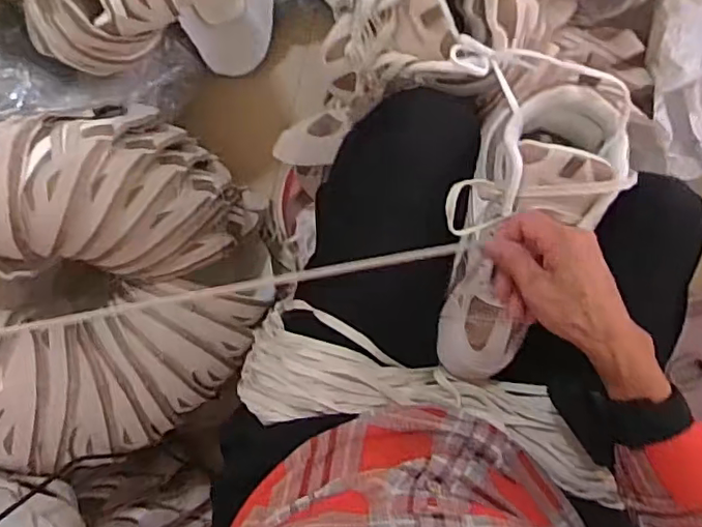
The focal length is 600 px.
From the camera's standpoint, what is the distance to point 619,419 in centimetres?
42.2

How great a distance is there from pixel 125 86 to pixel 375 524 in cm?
67.3

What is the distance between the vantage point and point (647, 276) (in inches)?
23.12

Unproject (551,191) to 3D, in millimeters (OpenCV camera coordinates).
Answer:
(153, -55, 459)

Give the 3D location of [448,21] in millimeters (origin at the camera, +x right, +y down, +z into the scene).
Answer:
(78, -194, 483)

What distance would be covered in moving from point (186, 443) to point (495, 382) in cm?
46.7

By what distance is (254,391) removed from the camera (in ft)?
1.740

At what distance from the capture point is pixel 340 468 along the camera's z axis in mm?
461

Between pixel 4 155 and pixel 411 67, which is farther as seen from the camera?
pixel 4 155

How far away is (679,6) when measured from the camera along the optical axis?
844mm

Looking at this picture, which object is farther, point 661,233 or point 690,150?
point 690,150

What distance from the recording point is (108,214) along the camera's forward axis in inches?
24.38

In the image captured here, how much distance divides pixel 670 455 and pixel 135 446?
542mm

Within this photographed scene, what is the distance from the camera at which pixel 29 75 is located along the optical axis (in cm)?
73.1

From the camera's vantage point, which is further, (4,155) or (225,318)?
(225,318)

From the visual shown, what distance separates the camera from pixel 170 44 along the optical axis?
0.815 m

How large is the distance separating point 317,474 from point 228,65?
619 mm

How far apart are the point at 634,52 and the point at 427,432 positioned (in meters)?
0.643

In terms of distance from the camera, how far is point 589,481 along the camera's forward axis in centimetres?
50.3

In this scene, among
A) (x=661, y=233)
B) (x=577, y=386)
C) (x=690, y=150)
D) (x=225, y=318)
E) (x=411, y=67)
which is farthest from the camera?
(x=690, y=150)

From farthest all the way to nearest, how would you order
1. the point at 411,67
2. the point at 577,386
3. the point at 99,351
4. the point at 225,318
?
1. the point at 225,318
2. the point at 99,351
3. the point at 411,67
4. the point at 577,386

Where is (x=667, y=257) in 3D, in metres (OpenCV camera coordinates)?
(0.295, -0.006, 0.563)

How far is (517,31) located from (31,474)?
0.622 meters
